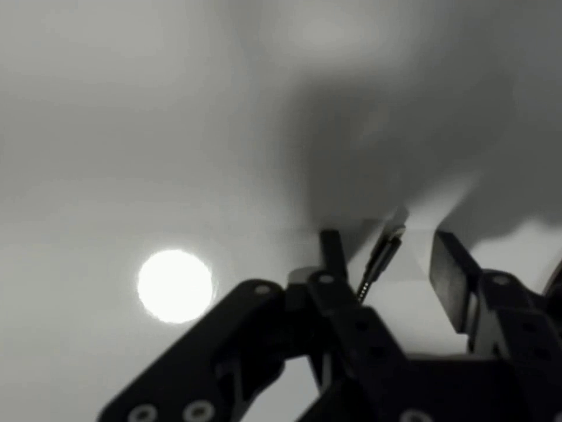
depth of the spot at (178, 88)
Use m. about 0.155 m
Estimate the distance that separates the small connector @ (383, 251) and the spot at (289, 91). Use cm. about 7.0 cm
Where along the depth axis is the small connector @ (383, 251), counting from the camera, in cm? about 16.6 cm
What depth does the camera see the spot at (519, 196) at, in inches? about 6.2 in
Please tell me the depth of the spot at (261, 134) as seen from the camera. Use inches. about 6.2 in
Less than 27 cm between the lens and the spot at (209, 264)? yes
